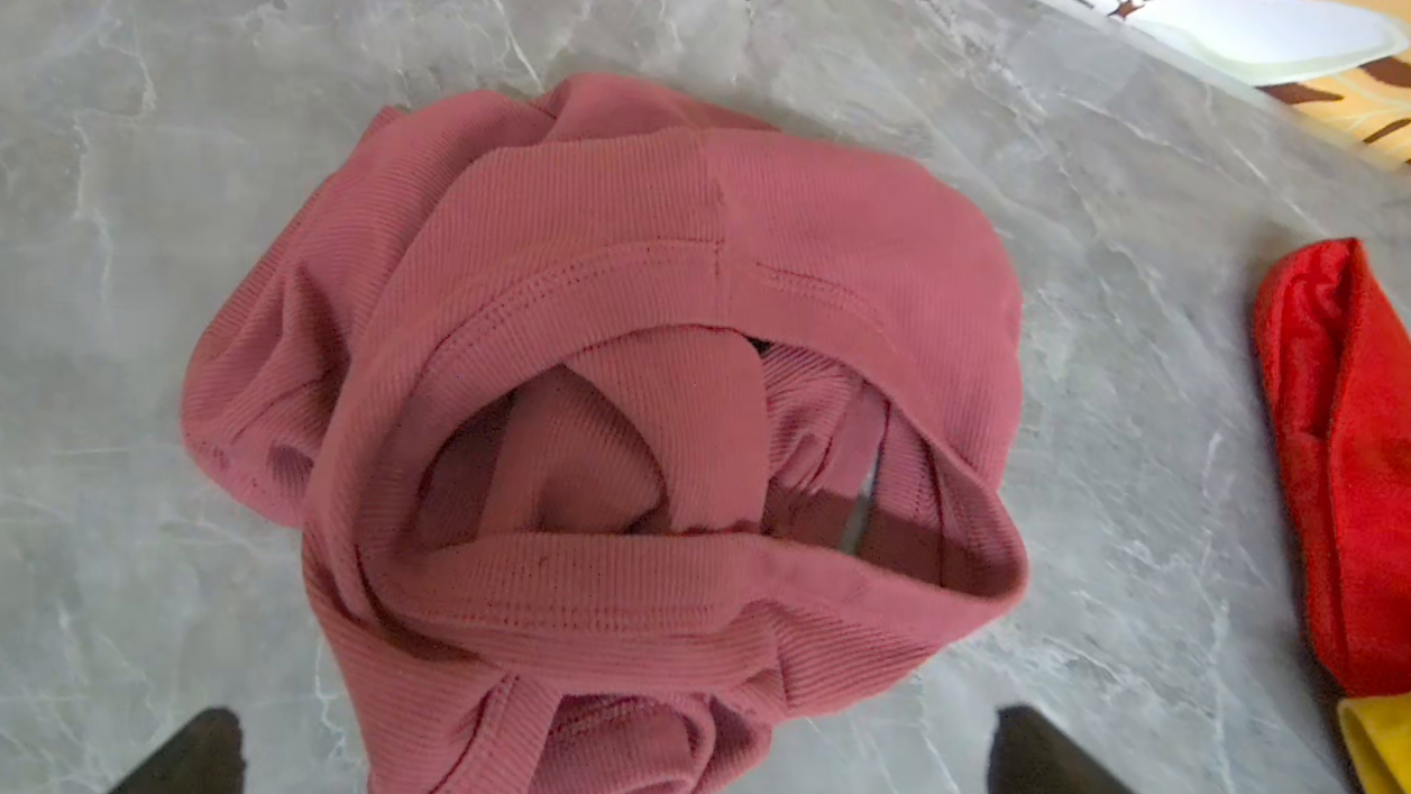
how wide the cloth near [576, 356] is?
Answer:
About 21.2 cm
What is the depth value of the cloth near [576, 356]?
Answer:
About 17.5 cm
